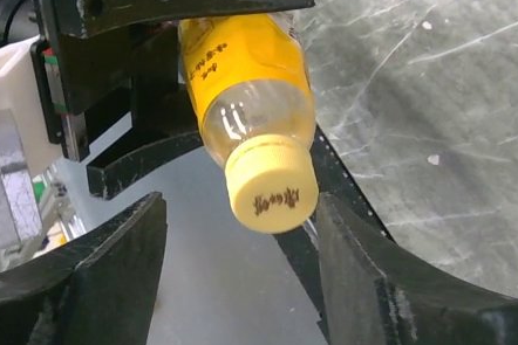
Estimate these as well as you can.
<question>If you set the yellow cap at (270, 178) next to the bottle at (244, 63) on a table, which would be smaller?</question>
<answer>yellow cap</answer>
<question>Camera directions only: what left/right, up/down and forward/back move takes the yellow cap at (270, 178) to the bottle at (244, 63)? Answer in cm. A rough figure will do. Use signs: + is right and down and forward.</question>
<answer>-1, -4, 4</answer>
